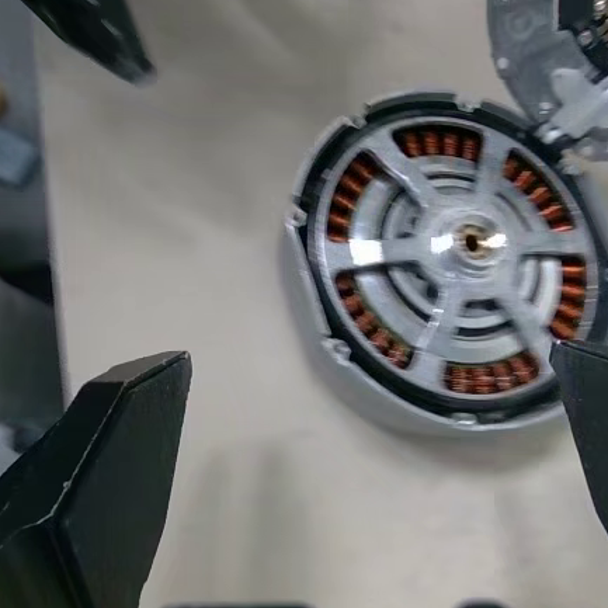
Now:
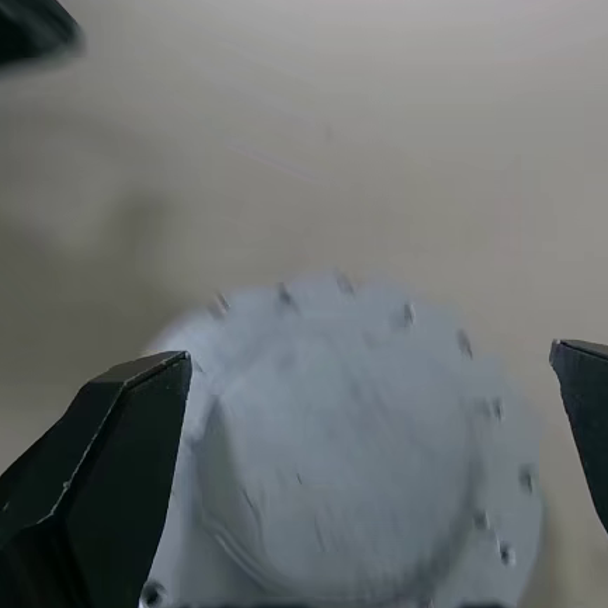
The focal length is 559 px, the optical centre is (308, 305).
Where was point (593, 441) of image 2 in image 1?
on the gripper
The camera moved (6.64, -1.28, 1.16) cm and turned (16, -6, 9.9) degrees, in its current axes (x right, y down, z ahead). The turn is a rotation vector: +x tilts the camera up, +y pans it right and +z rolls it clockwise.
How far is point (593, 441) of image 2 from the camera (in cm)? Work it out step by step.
Same point in image 1: it moves with the camera, so can't triangulate
Depth: about 8.9 cm
